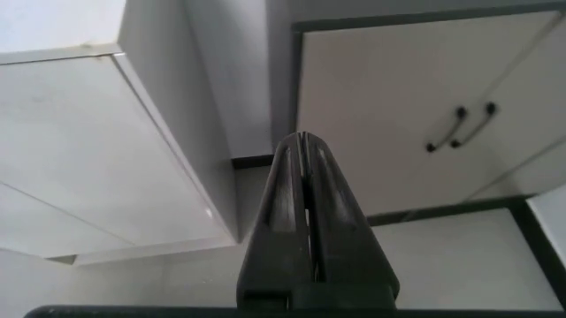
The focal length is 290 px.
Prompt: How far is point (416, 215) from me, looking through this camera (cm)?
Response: 110.2

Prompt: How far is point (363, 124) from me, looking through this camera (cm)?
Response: 46.9

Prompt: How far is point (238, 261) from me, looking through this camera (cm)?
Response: 103.8

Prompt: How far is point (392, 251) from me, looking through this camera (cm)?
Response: 109.3

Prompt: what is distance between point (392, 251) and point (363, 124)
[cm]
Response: 80.0

